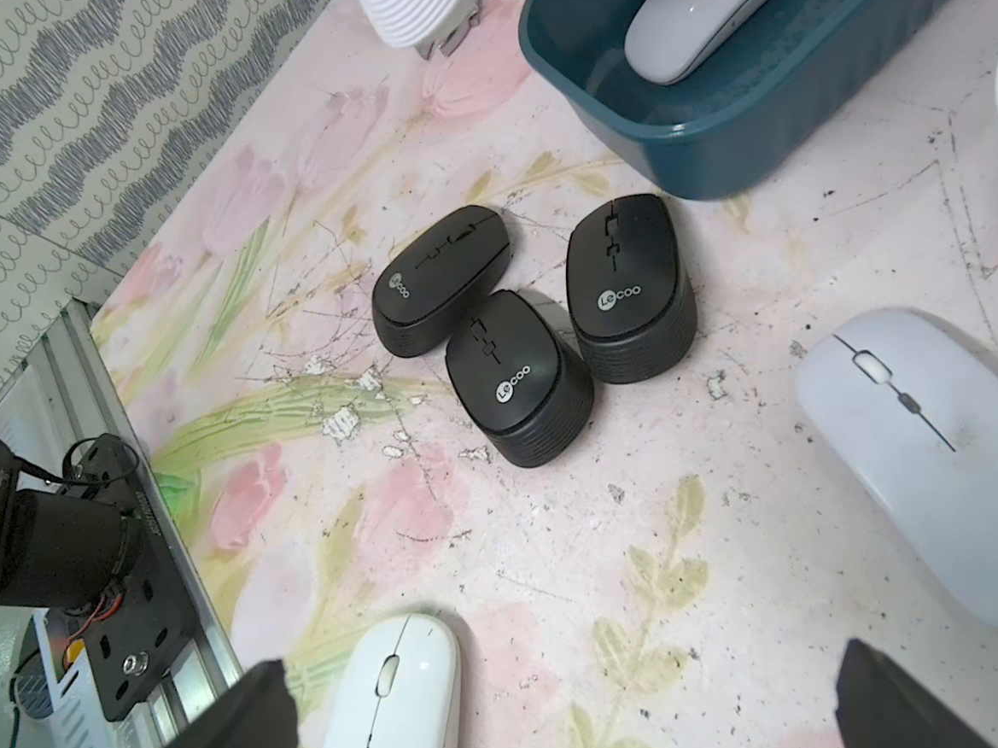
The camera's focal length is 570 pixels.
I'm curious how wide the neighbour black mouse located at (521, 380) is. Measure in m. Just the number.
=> 0.055
